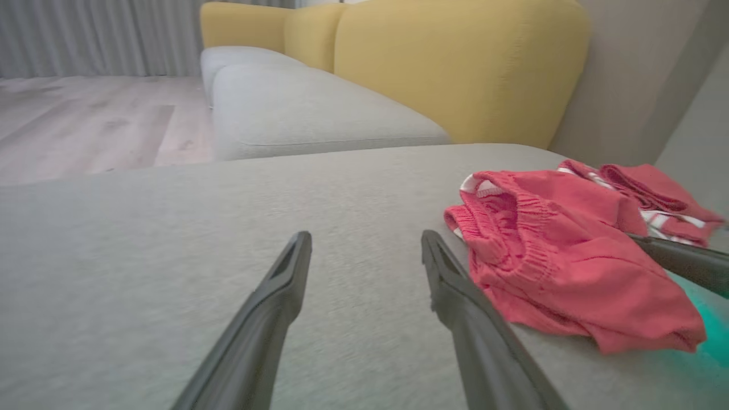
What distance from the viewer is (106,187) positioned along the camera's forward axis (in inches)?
10.41

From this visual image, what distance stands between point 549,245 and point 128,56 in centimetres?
375.7

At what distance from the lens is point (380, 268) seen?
0.20 m

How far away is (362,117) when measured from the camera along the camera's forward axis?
661 millimetres

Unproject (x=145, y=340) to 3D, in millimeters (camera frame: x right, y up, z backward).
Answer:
(-114, -64, -140)

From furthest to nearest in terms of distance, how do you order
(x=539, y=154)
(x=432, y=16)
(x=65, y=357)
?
(x=432, y=16)
(x=539, y=154)
(x=65, y=357)

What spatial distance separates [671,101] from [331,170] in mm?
831

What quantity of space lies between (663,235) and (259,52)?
204.9cm

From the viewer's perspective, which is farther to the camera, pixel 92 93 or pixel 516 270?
pixel 92 93

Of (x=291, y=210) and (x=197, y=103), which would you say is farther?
(x=197, y=103)

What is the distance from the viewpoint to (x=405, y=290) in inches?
7.34

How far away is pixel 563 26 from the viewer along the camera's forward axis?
613mm

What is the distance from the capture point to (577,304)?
0.529ft

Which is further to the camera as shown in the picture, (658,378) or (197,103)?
(197,103)

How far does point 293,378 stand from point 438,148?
40.6 cm

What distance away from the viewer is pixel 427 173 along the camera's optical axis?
0.34 m

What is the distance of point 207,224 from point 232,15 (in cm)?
271.0

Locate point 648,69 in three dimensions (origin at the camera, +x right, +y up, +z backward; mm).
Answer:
(655, 342, -600)

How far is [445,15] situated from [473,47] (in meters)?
0.16

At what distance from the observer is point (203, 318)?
0.15 metres

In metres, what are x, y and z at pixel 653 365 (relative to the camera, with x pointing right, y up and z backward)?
(0.188, -0.097, -0.169)

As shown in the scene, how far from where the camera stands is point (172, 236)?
8.09 inches

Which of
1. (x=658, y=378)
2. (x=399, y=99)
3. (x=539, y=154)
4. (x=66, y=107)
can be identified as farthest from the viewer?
(x=66, y=107)
